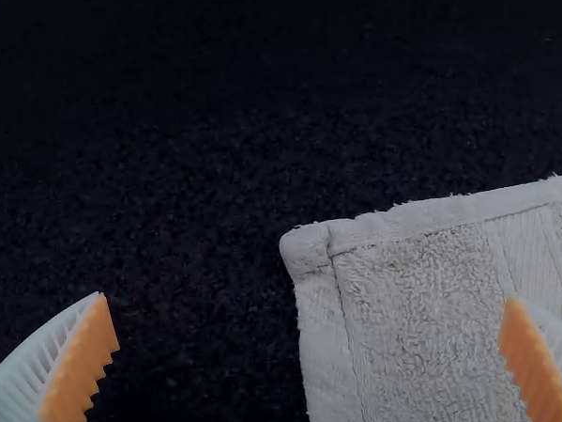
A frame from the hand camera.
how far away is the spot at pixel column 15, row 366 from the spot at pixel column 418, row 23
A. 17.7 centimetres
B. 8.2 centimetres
A
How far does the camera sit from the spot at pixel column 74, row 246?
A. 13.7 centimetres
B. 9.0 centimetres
A
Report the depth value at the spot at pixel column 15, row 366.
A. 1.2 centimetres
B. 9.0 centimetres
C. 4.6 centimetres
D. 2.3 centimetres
B
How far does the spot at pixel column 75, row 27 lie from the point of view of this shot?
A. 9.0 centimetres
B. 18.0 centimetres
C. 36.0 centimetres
B
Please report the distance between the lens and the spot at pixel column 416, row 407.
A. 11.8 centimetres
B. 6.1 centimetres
A
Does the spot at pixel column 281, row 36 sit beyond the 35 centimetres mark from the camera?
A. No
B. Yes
A
